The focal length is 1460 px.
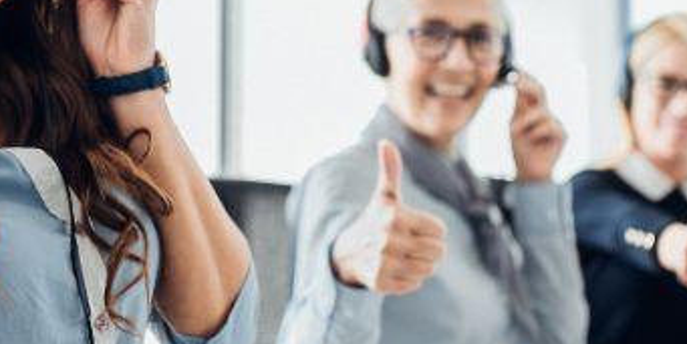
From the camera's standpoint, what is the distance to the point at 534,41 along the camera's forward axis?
682 centimetres

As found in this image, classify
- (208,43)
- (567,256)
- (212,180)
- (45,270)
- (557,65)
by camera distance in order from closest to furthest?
(45,270)
(212,180)
(567,256)
(208,43)
(557,65)

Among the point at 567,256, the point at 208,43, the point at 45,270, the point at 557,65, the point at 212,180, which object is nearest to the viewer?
the point at 45,270

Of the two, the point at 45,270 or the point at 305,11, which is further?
the point at 305,11

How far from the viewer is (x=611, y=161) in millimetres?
2844

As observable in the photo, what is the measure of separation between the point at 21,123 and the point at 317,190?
0.74 m

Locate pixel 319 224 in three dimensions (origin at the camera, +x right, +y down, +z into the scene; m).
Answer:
(-0.03, 0.07, 1.95)

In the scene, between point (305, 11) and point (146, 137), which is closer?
point (146, 137)

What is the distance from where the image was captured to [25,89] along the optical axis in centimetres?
131

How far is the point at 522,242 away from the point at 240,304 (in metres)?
1.03

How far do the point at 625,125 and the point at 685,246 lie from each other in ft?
1.59

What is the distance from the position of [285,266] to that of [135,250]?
2.33 ft

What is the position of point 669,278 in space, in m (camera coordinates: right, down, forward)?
(0.57, 0.19, 2.63)

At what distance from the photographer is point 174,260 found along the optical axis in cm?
135

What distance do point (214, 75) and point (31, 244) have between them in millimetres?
3715

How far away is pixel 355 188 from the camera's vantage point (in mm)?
2022

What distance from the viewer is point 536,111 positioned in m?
2.28

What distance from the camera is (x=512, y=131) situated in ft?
7.55

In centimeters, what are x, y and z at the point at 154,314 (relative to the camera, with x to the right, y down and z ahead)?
(-18, 14, 142)

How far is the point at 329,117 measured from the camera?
17.0 feet

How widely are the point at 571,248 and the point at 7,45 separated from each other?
1.23 meters

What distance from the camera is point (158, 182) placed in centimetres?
134
